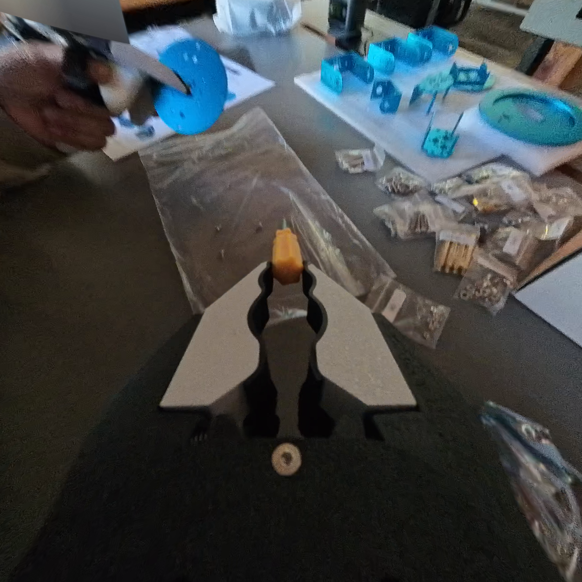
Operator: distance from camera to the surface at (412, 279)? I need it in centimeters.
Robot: It's 21.4 centimeters away.
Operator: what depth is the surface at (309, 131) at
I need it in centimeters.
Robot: 33.4 centimeters or so.
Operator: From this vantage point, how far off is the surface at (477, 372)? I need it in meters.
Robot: 0.175 meters, roughly.
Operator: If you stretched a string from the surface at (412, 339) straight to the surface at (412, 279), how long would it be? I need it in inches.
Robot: The distance is about 2.2 inches.
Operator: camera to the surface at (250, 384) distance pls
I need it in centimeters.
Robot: It's about 6.9 centimeters away.
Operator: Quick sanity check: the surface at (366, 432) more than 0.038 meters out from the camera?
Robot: yes
